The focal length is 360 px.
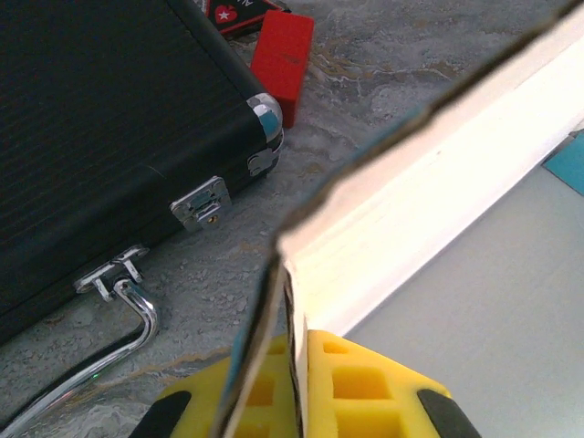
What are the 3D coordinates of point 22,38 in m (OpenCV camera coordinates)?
(-0.120, -0.079, 0.155)

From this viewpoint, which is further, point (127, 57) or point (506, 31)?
point (506, 31)

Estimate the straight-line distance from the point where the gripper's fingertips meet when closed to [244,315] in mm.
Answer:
103

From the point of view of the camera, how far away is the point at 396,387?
0.209ft

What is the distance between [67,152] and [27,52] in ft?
0.173

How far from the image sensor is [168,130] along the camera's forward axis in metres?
0.148

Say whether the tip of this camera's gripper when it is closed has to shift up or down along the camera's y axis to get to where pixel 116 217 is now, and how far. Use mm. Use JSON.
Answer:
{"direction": "up", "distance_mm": 36}

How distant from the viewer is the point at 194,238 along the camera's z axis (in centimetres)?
20.1

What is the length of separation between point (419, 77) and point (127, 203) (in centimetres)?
20.3

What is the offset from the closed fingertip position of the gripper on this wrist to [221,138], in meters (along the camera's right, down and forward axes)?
(-0.033, -0.069, 0.057)

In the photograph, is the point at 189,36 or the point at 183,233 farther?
the point at 183,233

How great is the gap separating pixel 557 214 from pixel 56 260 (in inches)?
10.51

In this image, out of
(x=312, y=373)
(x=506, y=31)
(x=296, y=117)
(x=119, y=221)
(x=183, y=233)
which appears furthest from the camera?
(x=506, y=31)

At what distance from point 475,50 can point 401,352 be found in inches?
8.40

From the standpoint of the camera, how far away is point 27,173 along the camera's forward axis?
13.9cm

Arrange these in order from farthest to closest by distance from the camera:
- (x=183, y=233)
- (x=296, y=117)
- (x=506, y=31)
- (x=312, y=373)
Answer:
(x=506, y=31)
(x=296, y=117)
(x=183, y=233)
(x=312, y=373)

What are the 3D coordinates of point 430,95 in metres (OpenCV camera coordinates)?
(0.090, -0.083, 0.239)

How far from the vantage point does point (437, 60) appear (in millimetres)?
247

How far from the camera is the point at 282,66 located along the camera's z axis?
20.2 centimetres

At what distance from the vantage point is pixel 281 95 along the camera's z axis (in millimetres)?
197

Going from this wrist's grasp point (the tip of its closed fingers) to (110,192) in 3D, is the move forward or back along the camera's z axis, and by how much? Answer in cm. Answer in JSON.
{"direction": "forward", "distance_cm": 4.7}

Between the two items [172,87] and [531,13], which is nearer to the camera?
[172,87]

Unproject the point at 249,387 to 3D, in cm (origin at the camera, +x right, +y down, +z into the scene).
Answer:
(-0.9, 3.2, 6.7)

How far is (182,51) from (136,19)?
0.092 feet

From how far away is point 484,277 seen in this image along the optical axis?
20.4 cm

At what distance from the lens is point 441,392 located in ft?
0.203

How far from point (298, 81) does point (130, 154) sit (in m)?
0.102
